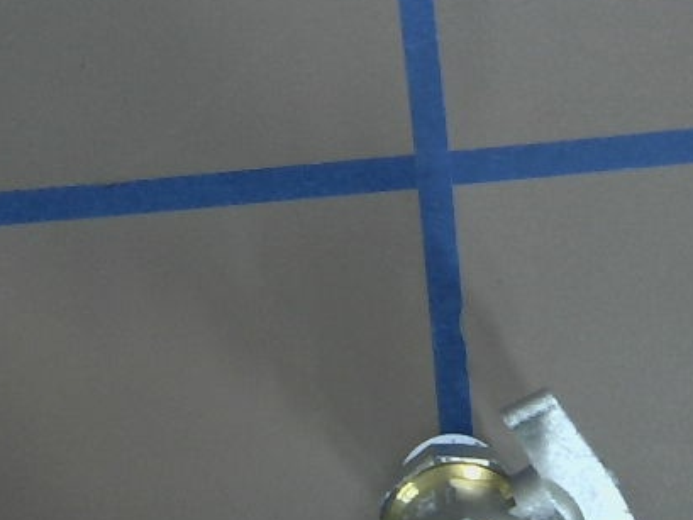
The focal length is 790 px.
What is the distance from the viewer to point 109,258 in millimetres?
241

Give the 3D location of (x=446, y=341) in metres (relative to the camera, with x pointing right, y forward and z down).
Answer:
(0.030, 0.232, 0.024)

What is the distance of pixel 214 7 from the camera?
8.95 inches

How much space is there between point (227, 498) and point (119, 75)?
0.130 meters

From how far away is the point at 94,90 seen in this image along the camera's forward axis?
0.770 ft

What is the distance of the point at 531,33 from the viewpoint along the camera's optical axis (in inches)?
8.58

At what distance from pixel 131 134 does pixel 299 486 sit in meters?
0.116

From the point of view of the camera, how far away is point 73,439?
0.819ft

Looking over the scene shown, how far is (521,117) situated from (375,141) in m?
0.043

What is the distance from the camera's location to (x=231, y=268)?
0.237m

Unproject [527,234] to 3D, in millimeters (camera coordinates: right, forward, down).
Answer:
(53, 225, -7)

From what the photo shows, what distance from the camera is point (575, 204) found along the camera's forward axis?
22.3cm

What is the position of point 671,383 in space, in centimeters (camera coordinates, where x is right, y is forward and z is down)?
(9.6, 22.6, 3.7)

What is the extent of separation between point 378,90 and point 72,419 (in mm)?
135

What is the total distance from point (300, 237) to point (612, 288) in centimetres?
9.3

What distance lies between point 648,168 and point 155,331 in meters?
0.153

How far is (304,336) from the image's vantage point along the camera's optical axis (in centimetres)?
23.7

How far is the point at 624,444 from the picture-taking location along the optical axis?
0.755 ft

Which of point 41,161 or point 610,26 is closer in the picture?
point 610,26
